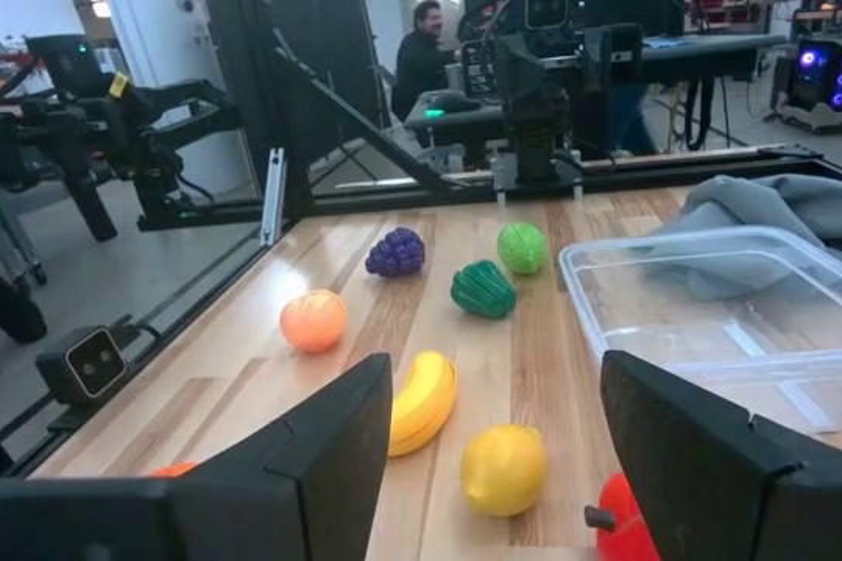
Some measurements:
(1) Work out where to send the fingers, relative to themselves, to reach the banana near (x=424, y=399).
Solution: 2.6cm left, 12.1cm down and 17.2cm forward to reach the banana near (x=424, y=399).
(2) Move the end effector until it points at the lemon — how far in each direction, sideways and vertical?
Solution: Shift 1.6cm right and 11.3cm down.
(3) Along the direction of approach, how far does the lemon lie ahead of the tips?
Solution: About 10.7cm along the axis.
